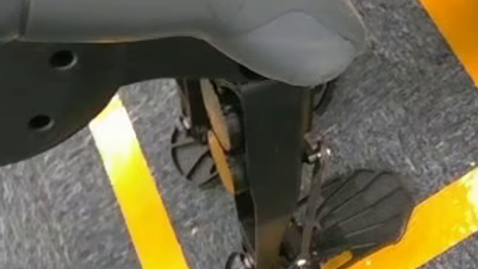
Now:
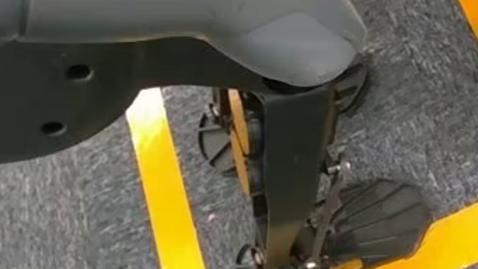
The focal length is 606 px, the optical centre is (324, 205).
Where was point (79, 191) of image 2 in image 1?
[56, 224]
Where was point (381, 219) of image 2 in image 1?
[365, 208]
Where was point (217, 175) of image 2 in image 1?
[195, 189]
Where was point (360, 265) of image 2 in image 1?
[350, 256]
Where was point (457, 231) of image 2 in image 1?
[441, 211]
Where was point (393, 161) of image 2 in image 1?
[368, 152]
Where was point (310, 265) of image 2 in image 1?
[300, 262]
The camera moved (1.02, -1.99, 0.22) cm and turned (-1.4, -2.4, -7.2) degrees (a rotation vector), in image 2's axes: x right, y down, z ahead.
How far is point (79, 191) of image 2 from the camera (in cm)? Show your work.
In image 1: (56, 224)
Lens distortion: small
Without the rotation = (56, 224) rotated by (1.4, 2.4, 7.2) degrees = (86, 177)
Disparity in y = 177 − 191 = -14 px
Pixels from centre = 177 − 205 = -28 px
Depth = (focal length × move down − pixels from centre × move ahead) ÷ disparity = (606 × (-1.99) − (-28) × 0.22) ÷ (-14) = (-1205.94 − (-6.16)) ÷ (-14) = -1199.78 ÷ (-14) = 85.7 cm
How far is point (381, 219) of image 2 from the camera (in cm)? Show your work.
In image 1: (365, 208)
Lens distortion: small
Without the rotation = (365, 208) rotated by (1.4, 2.4, 7.2) degrees = (391, 200)
Disparity in y = 200 − 219 = -19 px
Pixels from centre = 200 − 205 = -5 px
Depth = (focal length × move down − pixels from centre × move ahead) ÷ disparity = (606 × (-1.99) − (-5) × 0.22) ÷ (-19) = (-1205.94 − (-1.1)) ÷ (-19) = -1204.84 ÷ (-19) = 63.4 cm
